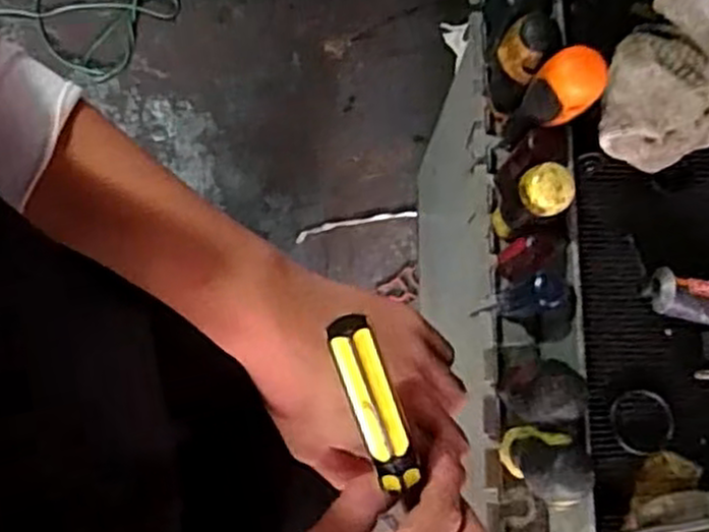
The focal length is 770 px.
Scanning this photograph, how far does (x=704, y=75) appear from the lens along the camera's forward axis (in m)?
0.419

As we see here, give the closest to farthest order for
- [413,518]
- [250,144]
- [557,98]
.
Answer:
[413,518] < [557,98] < [250,144]

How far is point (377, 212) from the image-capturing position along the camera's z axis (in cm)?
142.8

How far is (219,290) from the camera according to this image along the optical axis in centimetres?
36.9

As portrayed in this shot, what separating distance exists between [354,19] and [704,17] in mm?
1160

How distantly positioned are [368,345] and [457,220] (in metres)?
1.116

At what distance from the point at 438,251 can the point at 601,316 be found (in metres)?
0.980

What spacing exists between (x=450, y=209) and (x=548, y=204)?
1.022 meters

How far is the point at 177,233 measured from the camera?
1.195 feet

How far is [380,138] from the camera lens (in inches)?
57.33

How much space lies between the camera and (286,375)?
37.7cm

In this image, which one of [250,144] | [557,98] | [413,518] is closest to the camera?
[413,518]

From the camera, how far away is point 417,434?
0.376m

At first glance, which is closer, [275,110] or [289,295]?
[289,295]

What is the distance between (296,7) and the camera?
1.498 metres

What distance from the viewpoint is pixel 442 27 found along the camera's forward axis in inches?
57.81

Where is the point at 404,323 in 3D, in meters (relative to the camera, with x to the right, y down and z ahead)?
(0.025, 0.029, 0.397)

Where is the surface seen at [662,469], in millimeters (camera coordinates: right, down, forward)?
(161, 106, 418)

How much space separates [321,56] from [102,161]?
1.185m

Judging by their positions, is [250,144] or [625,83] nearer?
[625,83]

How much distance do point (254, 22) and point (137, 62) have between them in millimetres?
243

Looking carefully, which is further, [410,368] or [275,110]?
[275,110]

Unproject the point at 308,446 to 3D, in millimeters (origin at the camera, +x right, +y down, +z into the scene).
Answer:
(-23, 90, 392)
